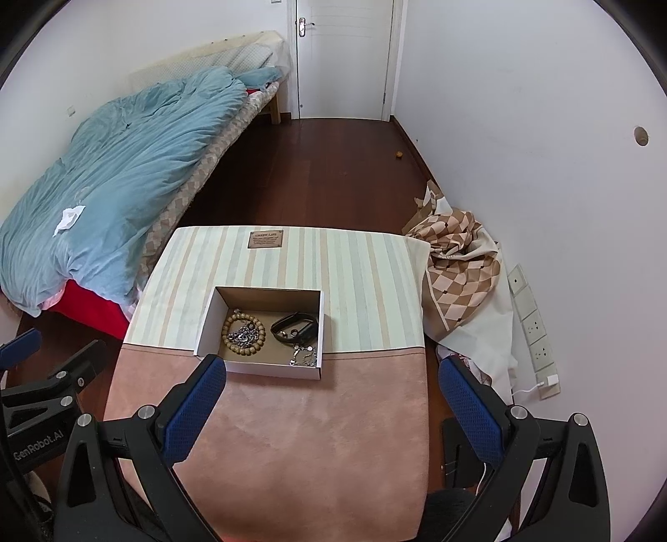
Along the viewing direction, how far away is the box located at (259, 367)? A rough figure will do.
Estimated at 13 inches.
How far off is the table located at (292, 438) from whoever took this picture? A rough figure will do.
13 inches.
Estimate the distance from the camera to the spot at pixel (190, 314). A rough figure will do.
It's 17 inches away.
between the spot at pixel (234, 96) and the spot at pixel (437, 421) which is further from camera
The spot at pixel (234, 96) is farther.
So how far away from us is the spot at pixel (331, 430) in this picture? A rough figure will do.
The camera is 13 inches from the spot at pixel (331, 430).
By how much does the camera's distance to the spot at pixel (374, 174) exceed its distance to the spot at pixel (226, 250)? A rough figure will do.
Close to 39 inches.
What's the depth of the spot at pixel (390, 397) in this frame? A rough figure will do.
It's roughly 14 inches from the lens.
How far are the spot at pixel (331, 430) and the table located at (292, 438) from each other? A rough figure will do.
Approximately 2 inches.
